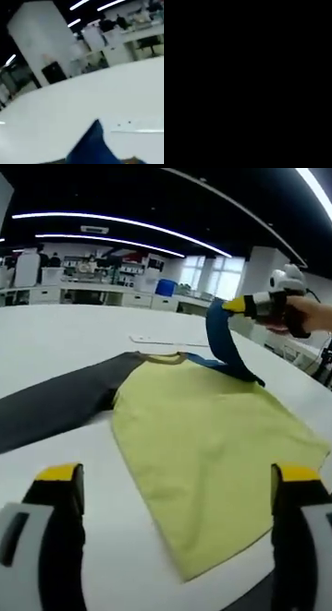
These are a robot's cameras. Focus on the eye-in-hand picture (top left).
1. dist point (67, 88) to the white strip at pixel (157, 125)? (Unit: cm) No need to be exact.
74 cm
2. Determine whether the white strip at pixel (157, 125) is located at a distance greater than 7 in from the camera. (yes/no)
yes
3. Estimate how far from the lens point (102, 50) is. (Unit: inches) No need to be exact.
89 in
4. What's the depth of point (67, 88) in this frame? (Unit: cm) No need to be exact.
97 cm
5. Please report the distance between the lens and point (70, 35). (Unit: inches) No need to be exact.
126 in
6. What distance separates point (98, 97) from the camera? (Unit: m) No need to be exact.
0.62 m
